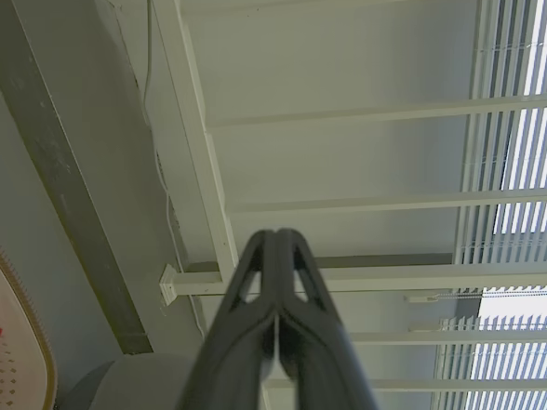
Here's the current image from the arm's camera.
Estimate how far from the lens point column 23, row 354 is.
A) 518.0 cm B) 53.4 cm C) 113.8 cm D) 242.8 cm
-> B
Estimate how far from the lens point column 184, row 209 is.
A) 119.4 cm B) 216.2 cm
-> A
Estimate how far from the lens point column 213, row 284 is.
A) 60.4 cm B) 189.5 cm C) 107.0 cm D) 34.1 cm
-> C
